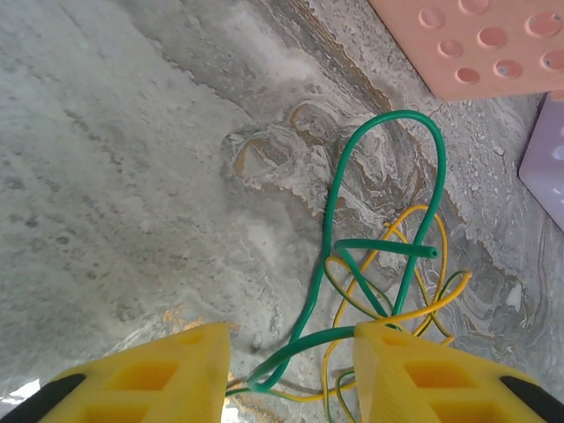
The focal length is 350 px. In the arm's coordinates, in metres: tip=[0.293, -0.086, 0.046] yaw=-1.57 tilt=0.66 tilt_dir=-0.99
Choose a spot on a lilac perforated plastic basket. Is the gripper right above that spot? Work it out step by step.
Lilac perforated plastic basket: pixel (541, 172)
Where the gripper would land: (239, 304)
Error right in the picture ~ 0.184 m
Error up in the picture ~ 0.046 m
Picture right, in the arm's axes = (cos(yaw), sin(yaw)) = (cos(-1.57), sin(-1.57)) = (0.001, -1.000)
Picture up, in the arm's axes = (-sin(yaw), cos(yaw)) = (1.000, 0.001)
Move = error right * picture right + error up * picture up = 0.184 * (0.001, -1.000) + 0.046 * (1.000, 0.001) = (0.046, -0.184) m
Target = tip + move = (0.293, -0.086) + (0.046, -0.184) = (0.339, -0.270) m
Distance to move = sqrt(0.046**2 + (-0.184)**2) = 0.190 m
Lined up (within 0.02 m)? 0.190 >= 0.02, so no
